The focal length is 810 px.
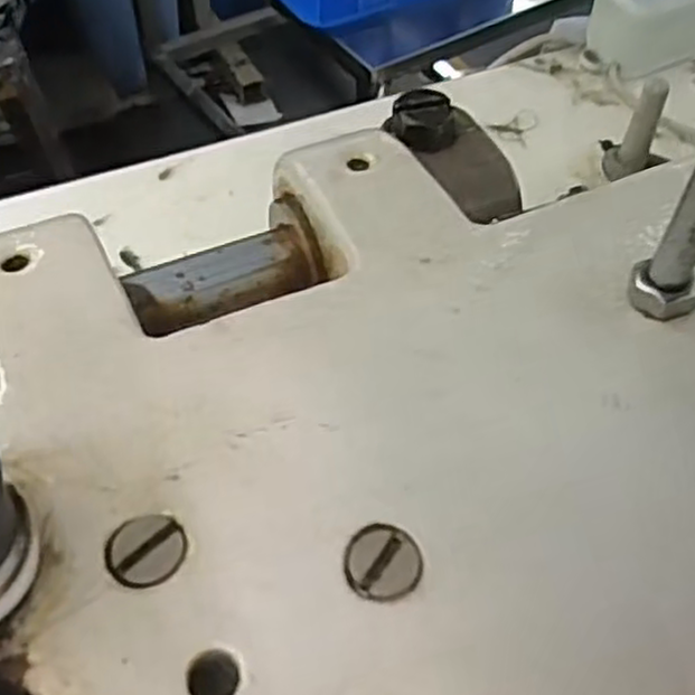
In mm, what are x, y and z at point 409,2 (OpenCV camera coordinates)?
(79, -440, 1036)

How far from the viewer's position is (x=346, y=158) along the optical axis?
12.9 cm

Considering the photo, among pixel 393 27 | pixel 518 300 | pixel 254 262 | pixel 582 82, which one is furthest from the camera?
pixel 393 27

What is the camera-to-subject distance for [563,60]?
1.729 feet

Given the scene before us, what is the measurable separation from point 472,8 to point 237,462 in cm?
116.7

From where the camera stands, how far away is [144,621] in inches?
3.08

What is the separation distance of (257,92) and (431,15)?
2.438 ft

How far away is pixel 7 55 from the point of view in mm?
1043

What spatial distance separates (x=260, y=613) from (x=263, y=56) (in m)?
1.88

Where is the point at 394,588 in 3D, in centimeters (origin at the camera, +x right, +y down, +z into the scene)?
(0.5, 2.4, 8.1)

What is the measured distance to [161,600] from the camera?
79 millimetres

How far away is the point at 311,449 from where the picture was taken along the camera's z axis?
0.09m

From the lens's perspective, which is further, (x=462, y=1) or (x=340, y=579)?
(x=462, y=1)

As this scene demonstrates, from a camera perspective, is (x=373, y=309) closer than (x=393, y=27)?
Yes

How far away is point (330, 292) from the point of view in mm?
111

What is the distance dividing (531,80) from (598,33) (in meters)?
0.06

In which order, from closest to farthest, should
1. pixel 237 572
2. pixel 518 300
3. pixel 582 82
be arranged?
pixel 237 572, pixel 518 300, pixel 582 82

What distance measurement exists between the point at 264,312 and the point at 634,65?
490 millimetres

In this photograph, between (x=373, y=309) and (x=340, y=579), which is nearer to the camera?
(x=340, y=579)

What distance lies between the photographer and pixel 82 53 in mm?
1639

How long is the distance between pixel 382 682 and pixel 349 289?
5.3 cm

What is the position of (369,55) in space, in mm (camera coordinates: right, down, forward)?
(30, -384, 1067)

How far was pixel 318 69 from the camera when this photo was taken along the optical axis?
1.81 m
